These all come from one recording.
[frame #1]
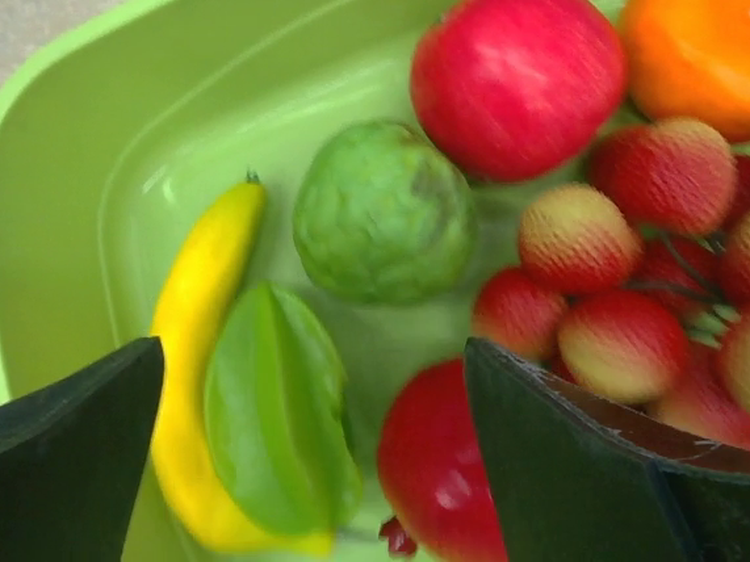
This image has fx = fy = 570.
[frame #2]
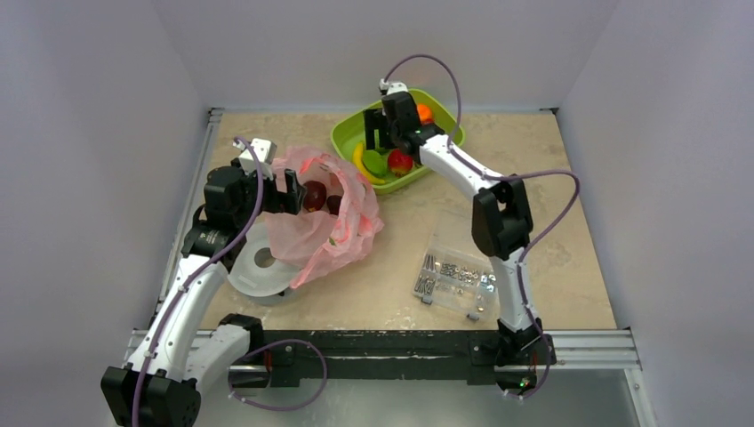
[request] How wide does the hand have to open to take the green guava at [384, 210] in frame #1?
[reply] 66mm
